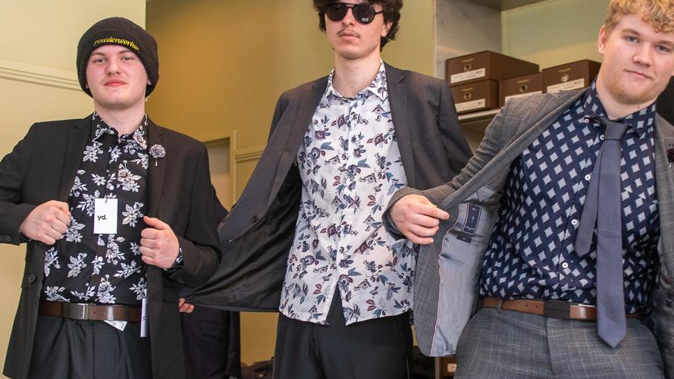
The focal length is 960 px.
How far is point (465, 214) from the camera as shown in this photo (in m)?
2.30

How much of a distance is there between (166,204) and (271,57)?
3.95m

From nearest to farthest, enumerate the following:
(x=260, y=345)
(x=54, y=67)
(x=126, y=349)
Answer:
(x=126, y=349)
(x=54, y=67)
(x=260, y=345)

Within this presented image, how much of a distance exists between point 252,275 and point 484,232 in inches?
32.3

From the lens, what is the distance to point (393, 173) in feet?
8.91

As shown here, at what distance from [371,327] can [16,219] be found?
3.18 feet

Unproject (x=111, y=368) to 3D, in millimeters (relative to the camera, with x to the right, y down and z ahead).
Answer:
(-576, 457, 2487)

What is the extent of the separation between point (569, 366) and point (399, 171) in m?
0.86

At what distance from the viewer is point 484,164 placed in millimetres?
2254

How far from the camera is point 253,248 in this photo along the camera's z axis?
2855 millimetres

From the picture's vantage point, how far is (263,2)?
665 centimetres

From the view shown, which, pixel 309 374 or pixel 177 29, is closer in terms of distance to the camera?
pixel 309 374

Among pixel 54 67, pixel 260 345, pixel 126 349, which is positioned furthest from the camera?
pixel 260 345

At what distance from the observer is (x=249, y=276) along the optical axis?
9.35 ft

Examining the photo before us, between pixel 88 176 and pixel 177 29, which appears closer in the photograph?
pixel 88 176

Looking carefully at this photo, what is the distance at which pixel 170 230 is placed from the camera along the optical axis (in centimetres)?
253

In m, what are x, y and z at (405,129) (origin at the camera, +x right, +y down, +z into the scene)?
(0.20, -0.17, 2.72)

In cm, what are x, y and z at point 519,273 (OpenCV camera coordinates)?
(41, 19, 216)

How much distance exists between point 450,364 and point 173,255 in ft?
7.05

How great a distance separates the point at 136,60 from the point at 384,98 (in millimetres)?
715

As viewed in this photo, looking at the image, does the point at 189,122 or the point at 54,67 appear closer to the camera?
the point at 54,67

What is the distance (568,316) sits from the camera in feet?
6.85

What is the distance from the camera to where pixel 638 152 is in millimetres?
2177
